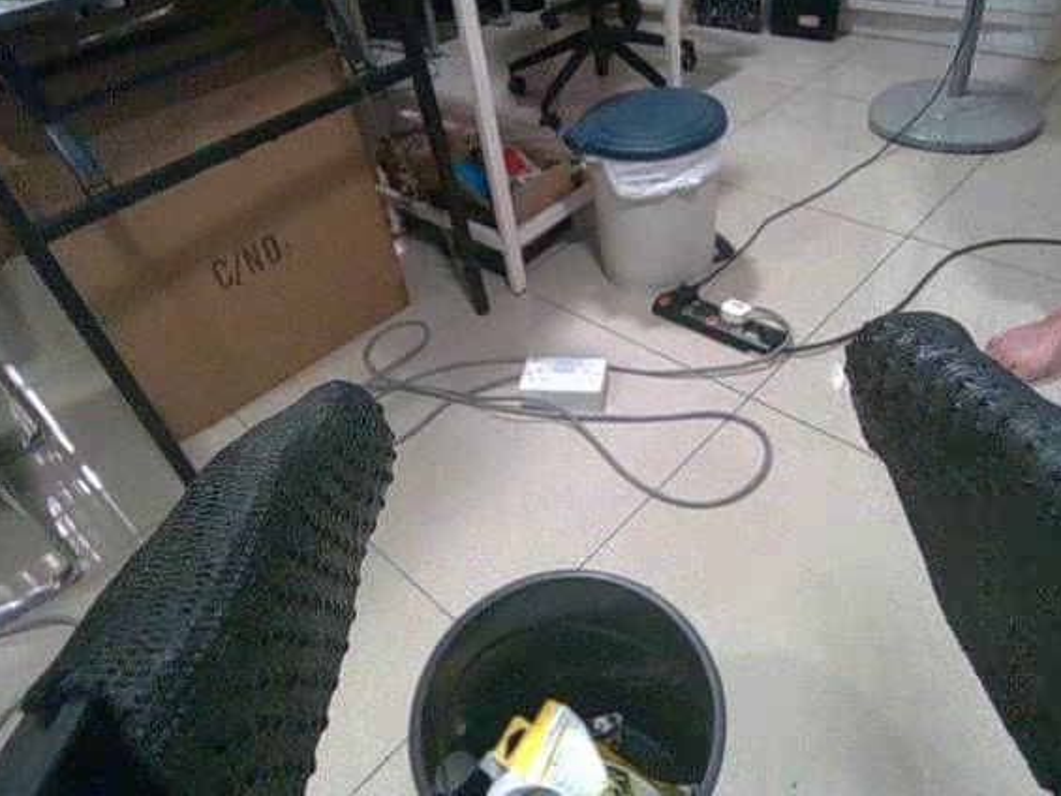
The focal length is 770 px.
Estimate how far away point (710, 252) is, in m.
1.388
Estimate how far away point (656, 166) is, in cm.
121.6
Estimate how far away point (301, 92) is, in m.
1.141
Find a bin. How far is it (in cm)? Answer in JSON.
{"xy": [504, 656], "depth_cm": 71.3}
